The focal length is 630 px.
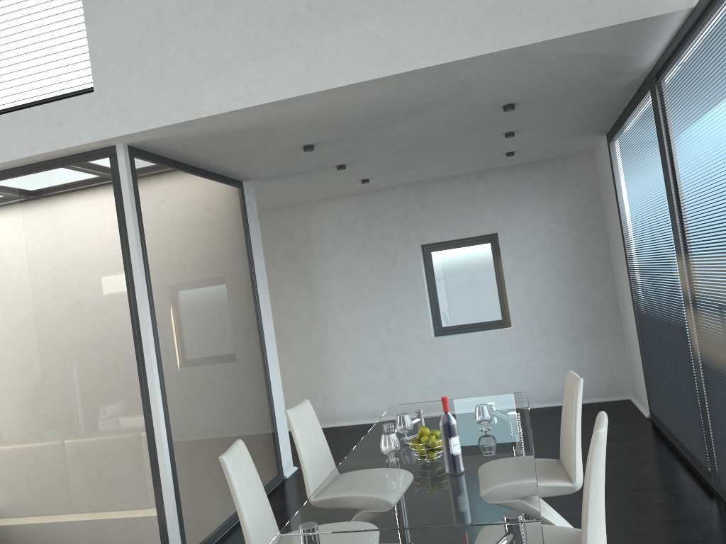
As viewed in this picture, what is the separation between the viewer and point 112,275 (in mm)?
3980

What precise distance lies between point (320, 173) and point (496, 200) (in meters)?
2.27

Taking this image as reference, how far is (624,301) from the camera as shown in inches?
250

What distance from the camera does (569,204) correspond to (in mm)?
6900

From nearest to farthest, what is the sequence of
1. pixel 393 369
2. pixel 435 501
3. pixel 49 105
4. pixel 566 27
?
pixel 435 501
pixel 566 27
pixel 49 105
pixel 393 369

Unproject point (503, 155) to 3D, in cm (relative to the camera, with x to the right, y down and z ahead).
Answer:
(140, -116, 627)

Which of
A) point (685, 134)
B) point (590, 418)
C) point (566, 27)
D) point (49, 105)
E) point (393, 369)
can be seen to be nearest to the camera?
point (566, 27)

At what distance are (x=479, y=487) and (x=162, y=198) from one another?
294cm

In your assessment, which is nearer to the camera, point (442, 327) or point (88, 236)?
point (88, 236)

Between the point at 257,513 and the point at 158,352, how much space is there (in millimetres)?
1622

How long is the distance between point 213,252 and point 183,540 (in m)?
2.09

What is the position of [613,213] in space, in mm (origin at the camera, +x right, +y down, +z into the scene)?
(2471, -577, 6200)

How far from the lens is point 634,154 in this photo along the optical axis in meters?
4.92

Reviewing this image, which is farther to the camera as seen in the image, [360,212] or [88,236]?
[360,212]

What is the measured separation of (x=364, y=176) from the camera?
20.7 feet

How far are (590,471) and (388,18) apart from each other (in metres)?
2.48

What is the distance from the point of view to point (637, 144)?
4.76 meters

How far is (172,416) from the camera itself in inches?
160

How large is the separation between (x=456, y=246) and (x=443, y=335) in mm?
1066

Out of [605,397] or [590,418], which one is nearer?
[590,418]

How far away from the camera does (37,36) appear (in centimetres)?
411

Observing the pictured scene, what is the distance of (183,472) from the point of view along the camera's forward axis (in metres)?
4.08

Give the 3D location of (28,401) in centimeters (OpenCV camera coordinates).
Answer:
(-220, 85, 413)
